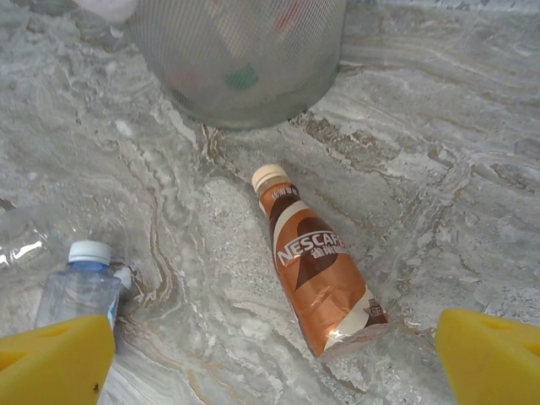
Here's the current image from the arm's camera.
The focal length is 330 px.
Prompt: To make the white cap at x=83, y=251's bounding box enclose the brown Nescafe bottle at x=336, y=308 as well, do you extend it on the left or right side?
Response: right

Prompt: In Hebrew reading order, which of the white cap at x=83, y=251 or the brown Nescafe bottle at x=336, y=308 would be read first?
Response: the brown Nescafe bottle

